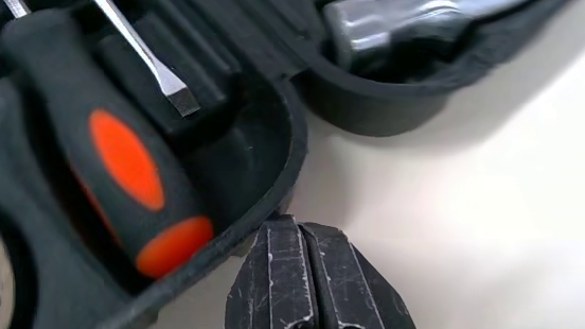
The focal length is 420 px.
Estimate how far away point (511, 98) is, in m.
0.142
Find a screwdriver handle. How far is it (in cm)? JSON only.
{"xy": [126, 179], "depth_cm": 10.6}
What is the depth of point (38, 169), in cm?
11.4
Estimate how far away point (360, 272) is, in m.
0.075
